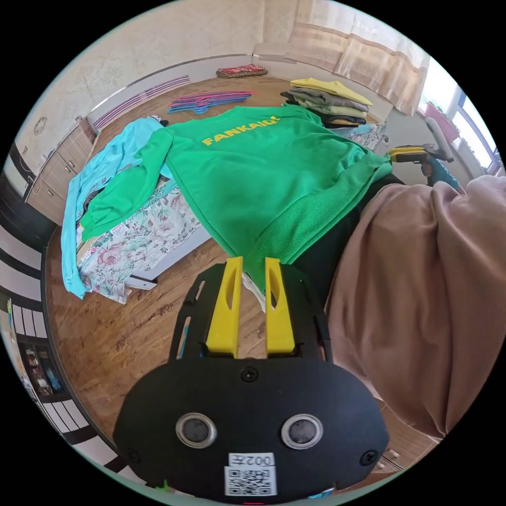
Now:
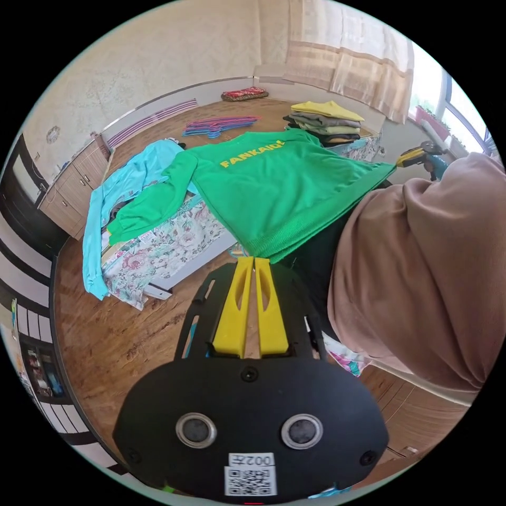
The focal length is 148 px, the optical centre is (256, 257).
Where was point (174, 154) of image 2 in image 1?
[151, 133]
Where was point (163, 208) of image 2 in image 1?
[134, 197]
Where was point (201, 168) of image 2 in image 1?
[176, 148]
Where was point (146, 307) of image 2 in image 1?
[132, 298]
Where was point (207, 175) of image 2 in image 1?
[185, 155]
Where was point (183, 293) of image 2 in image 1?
[168, 282]
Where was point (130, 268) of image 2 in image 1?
[106, 263]
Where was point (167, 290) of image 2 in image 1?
[151, 280]
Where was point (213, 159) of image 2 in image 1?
[194, 137]
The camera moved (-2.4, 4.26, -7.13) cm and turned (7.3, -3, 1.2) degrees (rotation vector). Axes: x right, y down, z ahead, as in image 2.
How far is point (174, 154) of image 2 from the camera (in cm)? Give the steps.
In image 1: (151, 133)
Lens distortion: too large to triangulate
Depth ≈ 55.2 cm
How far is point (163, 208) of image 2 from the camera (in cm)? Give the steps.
In image 1: (134, 197)
Lens distortion: too large to triangulate
Depth ≈ 44.7 cm
